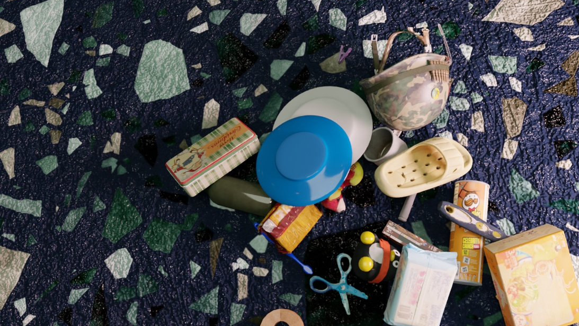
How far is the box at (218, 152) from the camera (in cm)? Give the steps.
Edges: (176, 181), (251, 130)
Real span across the view ≈ 21.1 cm
Apparent span = √((251 - 176)² + (181 - 130)²) = 91 px
Focal length ≈ 490 px
Depth = focal length · real span / apparent span = 490 · 21.1 / 91 = 113.6 cm
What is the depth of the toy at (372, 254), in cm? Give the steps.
Edges: (383, 239), (367, 281)
Real span across the view ≈ 9.8 cm
Apparent span = √((383 - 367)² + (281 - 239)²) = 45 px
Depth = focal length · real span / apparent span = 490 · 9.8 / 45 = 106.7 cm
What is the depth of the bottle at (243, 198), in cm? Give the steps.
Edges: (206, 188), (272, 206)
Real span across the view ≈ 15.7 cm
Apparent span = √((272 - 206)² + (206 - 188)²) = 68 px
Depth = focal length · real span / apparent span = 490 · 15.7 / 68 = 113.1 cm
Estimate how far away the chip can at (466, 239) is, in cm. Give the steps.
Edges: (472, 180), (464, 284)
Real span across the view ≈ 22.6 cm
Apparent span = √((472 - 464)² + (284 - 180)²) = 104 px
Depth = focal length · real span / apparent span = 490 · 22.6 / 104 = 106.5 cm
